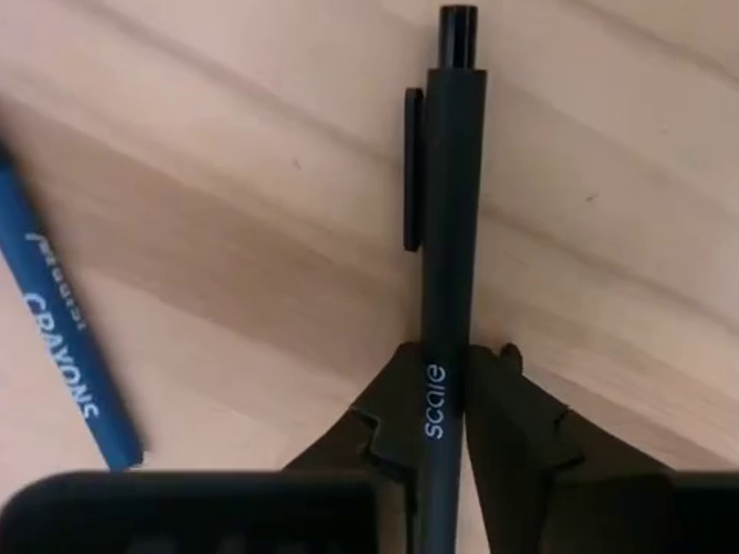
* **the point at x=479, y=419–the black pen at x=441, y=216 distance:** 0.037 meters
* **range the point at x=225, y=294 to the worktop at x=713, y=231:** 0.101 meters
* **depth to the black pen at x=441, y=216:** 0.089 meters
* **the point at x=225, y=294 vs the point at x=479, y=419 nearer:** the point at x=479, y=419
